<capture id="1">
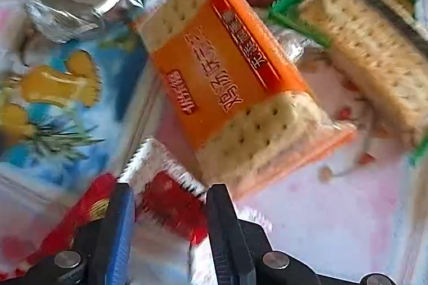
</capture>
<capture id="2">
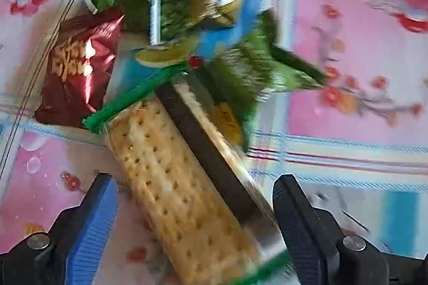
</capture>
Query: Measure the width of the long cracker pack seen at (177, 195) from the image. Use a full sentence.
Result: The real-world width of the long cracker pack seen at (177, 195) is close to 4.7 cm.
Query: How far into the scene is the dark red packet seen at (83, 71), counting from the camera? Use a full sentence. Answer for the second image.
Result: The dark red packet seen at (83, 71) has a depth from the camera of 15.7 cm.
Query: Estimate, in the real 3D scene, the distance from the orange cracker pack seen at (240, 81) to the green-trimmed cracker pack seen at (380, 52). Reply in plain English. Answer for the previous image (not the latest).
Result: Straight-line distance, the orange cracker pack seen at (240, 81) to the green-trimmed cracker pack seen at (380, 52): 7.2 cm.
